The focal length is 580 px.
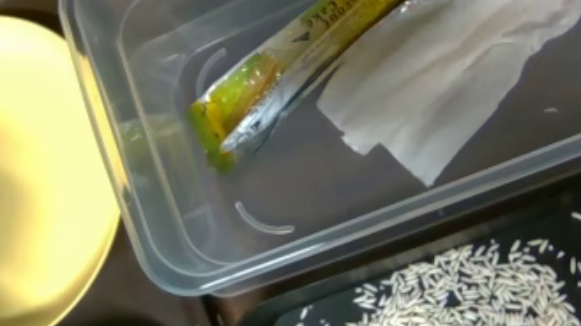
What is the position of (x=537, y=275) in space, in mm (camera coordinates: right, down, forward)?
(107, 49, 261)

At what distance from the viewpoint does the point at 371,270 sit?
27.1 centimetres

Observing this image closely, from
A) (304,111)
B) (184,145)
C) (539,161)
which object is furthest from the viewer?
(304,111)

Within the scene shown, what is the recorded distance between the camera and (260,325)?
27.4cm

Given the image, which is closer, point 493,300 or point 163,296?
point 493,300

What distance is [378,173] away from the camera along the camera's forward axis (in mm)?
273

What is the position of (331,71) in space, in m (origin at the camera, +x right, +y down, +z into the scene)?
(0.018, -0.043, 0.271)

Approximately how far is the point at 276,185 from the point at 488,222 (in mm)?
97

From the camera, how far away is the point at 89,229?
0.955 feet

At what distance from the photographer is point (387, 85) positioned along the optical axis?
26.3 centimetres

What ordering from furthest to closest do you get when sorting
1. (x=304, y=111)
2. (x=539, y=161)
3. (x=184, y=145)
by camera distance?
(x=304, y=111) > (x=184, y=145) > (x=539, y=161)

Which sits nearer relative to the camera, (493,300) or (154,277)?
(154,277)

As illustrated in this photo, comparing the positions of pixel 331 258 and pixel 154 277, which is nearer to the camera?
pixel 154 277

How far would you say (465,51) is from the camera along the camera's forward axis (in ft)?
0.864

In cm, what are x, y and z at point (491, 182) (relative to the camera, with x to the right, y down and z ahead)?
(6.0, 0.6, 18.1)

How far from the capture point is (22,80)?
309 millimetres

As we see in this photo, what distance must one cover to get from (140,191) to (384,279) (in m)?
0.125

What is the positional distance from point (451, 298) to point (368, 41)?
0.122 metres

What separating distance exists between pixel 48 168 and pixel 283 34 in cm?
14.6

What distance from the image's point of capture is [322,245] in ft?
0.601

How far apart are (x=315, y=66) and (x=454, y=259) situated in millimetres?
108

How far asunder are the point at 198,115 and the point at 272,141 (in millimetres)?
38

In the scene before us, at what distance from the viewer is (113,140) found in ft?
0.662
